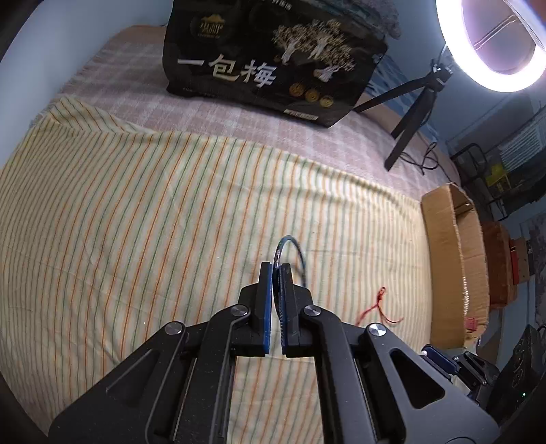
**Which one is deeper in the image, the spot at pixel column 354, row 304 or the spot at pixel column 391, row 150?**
the spot at pixel column 391, row 150

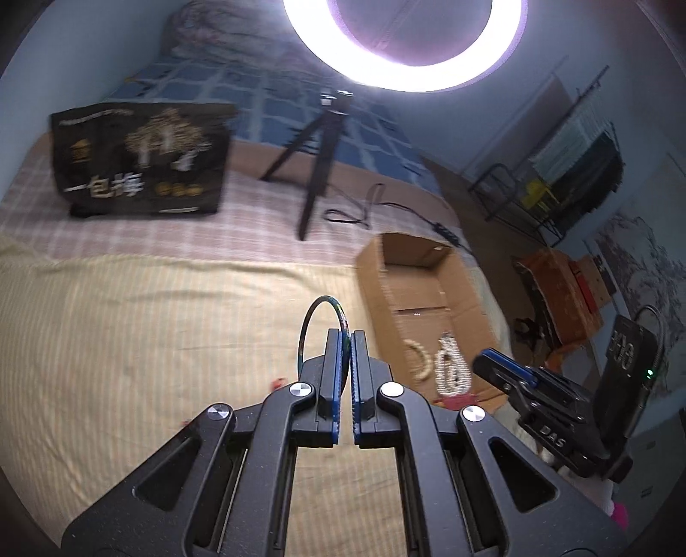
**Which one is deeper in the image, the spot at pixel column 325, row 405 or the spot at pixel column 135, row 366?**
the spot at pixel column 135, row 366

